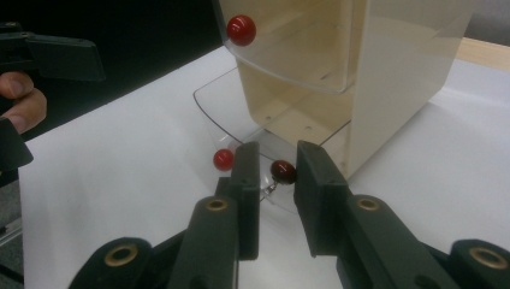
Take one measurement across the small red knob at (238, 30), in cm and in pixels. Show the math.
True size ≈ 1.6 cm
Opposite edges: (227, 30), (255, 30)
Size in the image = 255 - 227 = 28 px
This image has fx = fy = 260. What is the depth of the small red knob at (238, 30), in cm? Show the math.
Depth = focal length × true size / size in the image = 260 × 1.6 / 28 = 14.9 cm
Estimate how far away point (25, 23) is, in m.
0.321
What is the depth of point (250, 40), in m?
0.151
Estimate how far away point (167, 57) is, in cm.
42.7
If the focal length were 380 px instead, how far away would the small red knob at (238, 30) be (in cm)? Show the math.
Depth = focal length × true size / size in the image = 380 × 1.6 / 28 = 21.7 cm
